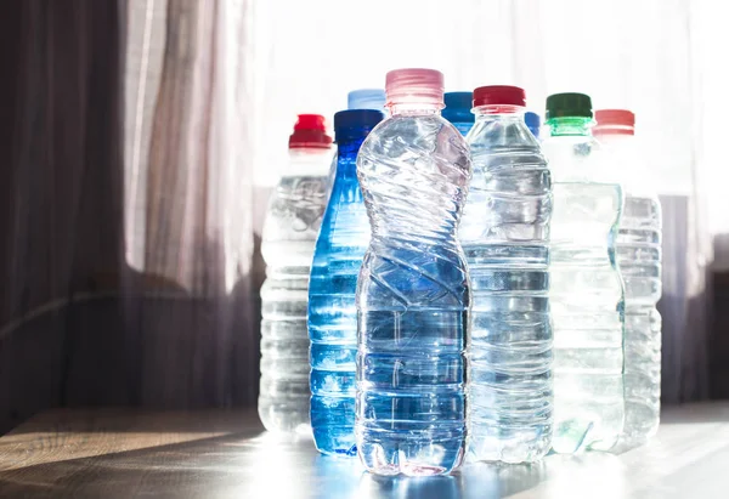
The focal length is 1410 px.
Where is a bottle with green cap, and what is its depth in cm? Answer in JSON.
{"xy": [583, 283], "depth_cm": 90.0}
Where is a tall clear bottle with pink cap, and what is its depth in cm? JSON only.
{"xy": [413, 284], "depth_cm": 76.8}
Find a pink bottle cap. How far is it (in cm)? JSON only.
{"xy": [414, 86], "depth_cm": 77.2}
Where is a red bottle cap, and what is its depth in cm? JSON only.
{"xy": [499, 96], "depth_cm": 81.9}
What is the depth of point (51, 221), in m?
1.112
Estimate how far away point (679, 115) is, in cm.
119.1
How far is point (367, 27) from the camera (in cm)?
113.9
